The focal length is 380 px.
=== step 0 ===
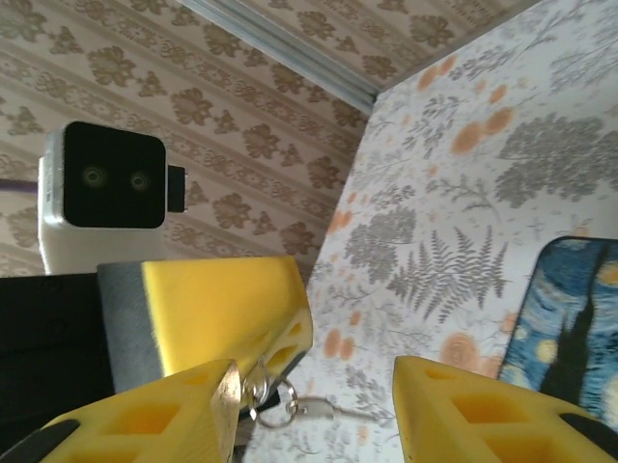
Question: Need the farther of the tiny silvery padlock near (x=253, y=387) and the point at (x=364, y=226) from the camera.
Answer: point at (x=364, y=226)

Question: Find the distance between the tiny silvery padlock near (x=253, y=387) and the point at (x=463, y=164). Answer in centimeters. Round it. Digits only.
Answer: 37

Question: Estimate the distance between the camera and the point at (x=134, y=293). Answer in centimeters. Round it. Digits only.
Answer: 10

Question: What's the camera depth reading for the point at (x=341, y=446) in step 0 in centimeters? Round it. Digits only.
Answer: 41

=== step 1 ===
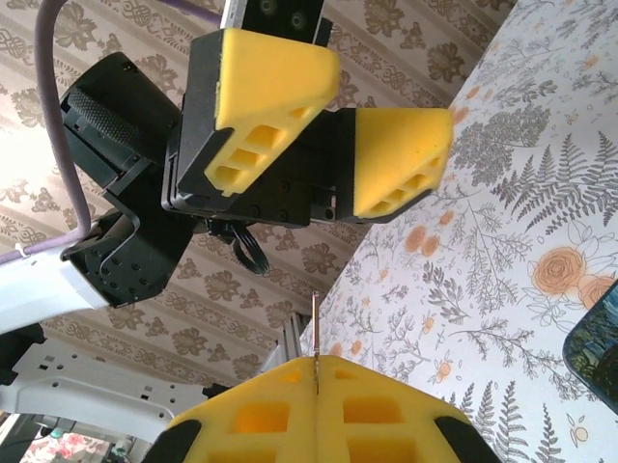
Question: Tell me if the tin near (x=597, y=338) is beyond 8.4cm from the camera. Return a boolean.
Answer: True

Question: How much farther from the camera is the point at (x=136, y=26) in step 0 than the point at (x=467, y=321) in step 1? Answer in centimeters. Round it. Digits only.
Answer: 28

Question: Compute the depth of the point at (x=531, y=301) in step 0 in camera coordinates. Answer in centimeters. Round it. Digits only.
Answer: 20

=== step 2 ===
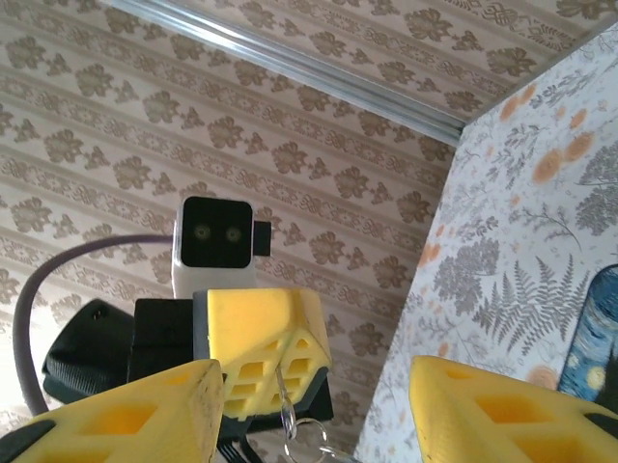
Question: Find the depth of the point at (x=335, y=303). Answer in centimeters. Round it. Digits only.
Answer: 75

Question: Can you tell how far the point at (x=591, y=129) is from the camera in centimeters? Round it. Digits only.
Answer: 37

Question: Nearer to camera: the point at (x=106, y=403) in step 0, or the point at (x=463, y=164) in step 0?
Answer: point at (x=106, y=403) in step 0

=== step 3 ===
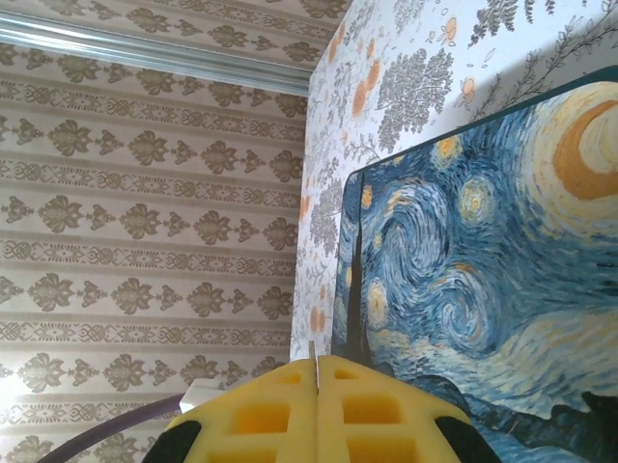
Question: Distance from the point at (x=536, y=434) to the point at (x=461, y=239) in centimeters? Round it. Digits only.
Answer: 6

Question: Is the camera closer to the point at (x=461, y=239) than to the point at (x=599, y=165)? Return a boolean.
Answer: False

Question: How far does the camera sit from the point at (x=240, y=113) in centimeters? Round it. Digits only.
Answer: 77

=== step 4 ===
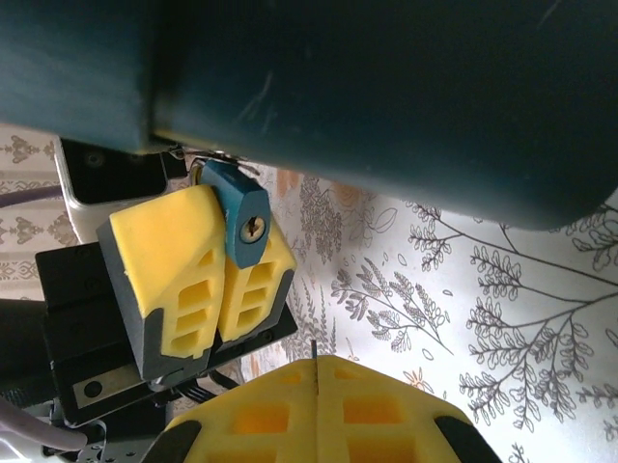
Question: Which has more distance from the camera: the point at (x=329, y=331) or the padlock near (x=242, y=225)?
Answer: point at (x=329, y=331)

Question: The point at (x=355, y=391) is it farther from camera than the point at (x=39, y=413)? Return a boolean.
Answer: False

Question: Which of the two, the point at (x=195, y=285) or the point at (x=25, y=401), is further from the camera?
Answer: point at (x=25, y=401)

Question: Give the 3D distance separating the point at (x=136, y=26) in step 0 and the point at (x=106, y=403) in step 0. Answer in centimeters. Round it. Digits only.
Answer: 72

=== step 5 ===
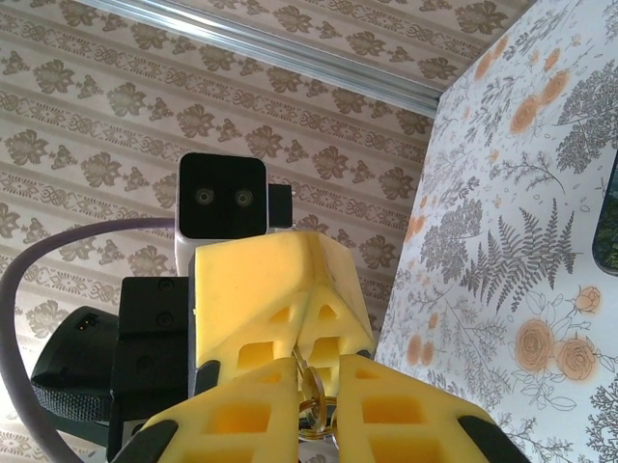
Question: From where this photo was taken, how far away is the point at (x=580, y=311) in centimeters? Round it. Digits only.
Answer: 25

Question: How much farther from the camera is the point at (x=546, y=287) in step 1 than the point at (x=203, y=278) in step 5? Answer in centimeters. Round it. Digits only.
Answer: 19

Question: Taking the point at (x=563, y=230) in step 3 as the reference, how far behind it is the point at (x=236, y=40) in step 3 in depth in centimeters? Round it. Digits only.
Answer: 61

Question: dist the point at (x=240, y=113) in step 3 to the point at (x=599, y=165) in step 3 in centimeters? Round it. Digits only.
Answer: 76

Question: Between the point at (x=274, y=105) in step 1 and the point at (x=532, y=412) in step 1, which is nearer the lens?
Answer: point at (x=274, y=105) in step 1

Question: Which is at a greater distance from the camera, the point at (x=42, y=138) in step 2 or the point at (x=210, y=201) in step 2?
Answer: point at (x=42, y=138) in step 2

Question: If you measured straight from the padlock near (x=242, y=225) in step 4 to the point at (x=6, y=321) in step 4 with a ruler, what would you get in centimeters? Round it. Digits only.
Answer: 17

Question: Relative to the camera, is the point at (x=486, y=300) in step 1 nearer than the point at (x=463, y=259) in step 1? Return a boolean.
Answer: True

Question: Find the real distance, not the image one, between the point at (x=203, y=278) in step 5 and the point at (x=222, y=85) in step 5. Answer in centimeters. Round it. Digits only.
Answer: 71

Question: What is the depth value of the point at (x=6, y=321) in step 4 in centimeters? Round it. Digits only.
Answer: 19

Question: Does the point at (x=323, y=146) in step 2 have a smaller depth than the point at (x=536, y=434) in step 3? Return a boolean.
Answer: False

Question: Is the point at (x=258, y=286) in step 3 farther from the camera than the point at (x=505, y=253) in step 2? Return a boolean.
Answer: True

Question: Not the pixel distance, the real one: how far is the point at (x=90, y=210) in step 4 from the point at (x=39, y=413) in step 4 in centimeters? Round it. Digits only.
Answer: 13

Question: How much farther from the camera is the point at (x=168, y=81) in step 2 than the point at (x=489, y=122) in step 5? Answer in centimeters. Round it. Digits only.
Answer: 28

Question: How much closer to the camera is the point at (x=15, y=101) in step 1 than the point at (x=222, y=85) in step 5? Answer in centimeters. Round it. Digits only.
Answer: 14

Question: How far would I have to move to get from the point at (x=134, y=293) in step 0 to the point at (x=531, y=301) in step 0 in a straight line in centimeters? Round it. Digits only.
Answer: 19

